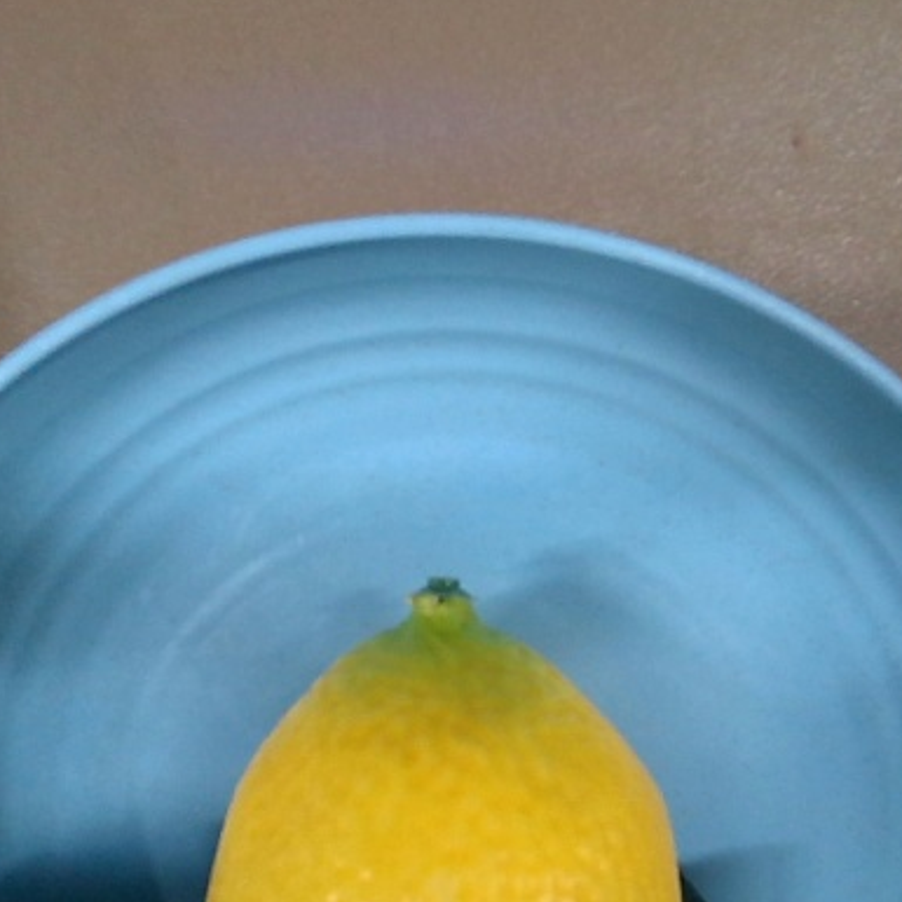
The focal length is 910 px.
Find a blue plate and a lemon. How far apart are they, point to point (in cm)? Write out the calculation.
Blue plate: pixel (200, 488), depth ~ 13.1 cm
Lemon: pixel (443, 893), depth ~ 9.5 cm
Difference across the image ~ 5.9 cm
Depth difference = 13.1 - 9.5 = 3.6 cm
Distance = sqrt(difference across the image**2 + depth difference**2) = sqrt(5.9**2 + 3.6**2) = 6.9 cm
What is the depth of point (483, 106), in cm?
13.6
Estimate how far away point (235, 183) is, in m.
0.137
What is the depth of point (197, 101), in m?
0.136
